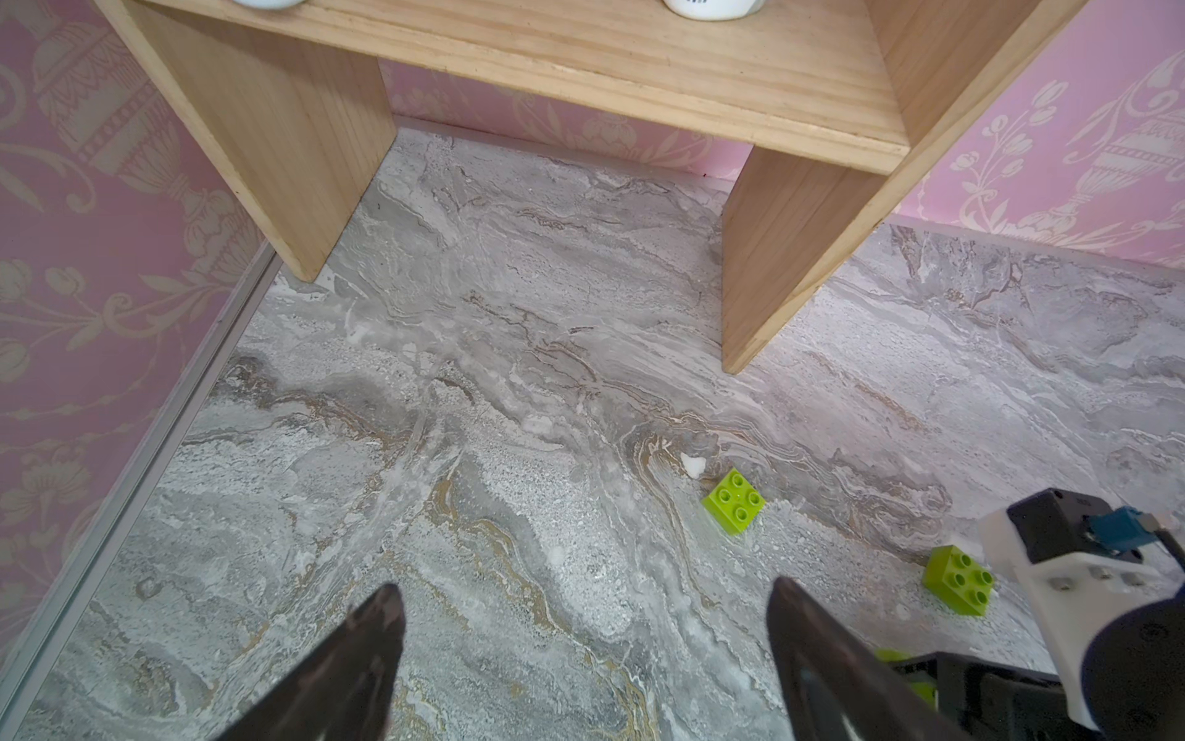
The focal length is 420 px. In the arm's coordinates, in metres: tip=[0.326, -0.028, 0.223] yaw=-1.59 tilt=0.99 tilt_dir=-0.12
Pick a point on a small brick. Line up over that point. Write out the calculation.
Small brick: at (734, 502)
Spot straight below the gripper: (541, 608)
Gap right in the picture ~ 0.137 m
Gap up in the picture ~ 0.064 m
Picture right, in the arm's axes = (cos(yaw), sin(yaw)) = (cos(-1.59), sin(-1.59)) = (-0.019, -1.000)
Picture up, in the arm's axes = (-sin(yaw), cos(yaw)) = (1.000, -0.019)
Move = gap right * picture right + gap up * picture up = 0.137 * (-0.019, -1.000) + 0.064 * (1.000, -0.019) = (0.061, -0.138) m
New position = tip + move = (0.326, -0.028) + (0.061, -0.138) = (0.387, -0.166) m
Length of the move = sqrt(0.061**2 + (-0.138)**2) = 0.151 m
Lined up before moving (within 0.02 m)? 0.151 >= 0.02, so no
